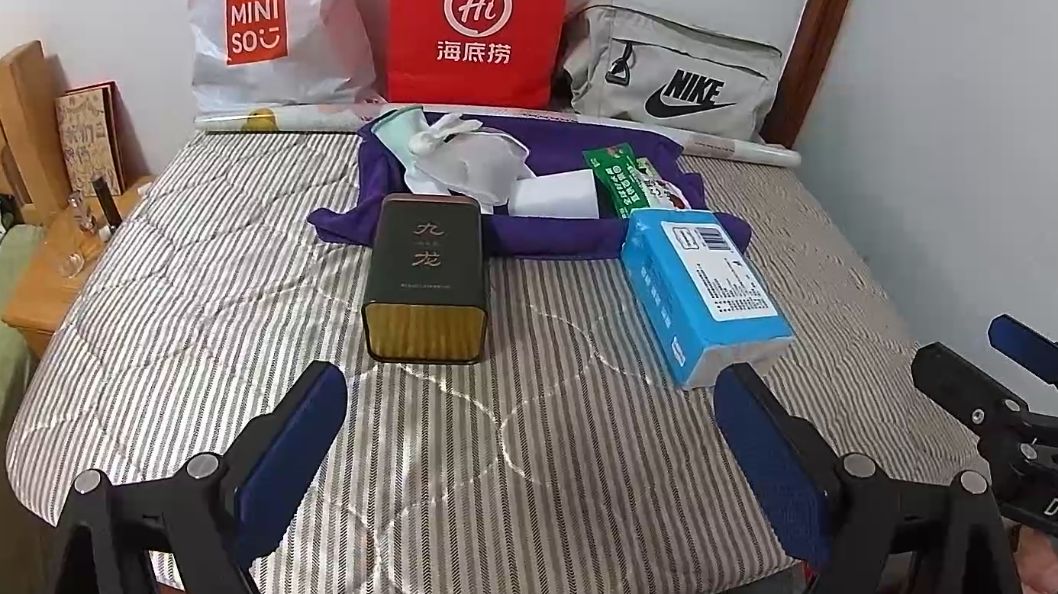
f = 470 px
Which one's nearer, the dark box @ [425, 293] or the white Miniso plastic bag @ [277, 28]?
the dark box
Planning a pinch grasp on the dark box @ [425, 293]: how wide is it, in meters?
roughly 0.077 m
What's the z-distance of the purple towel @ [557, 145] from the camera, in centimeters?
roughly 56.9 cm
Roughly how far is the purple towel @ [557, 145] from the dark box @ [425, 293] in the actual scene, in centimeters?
roughly 33.4 cm
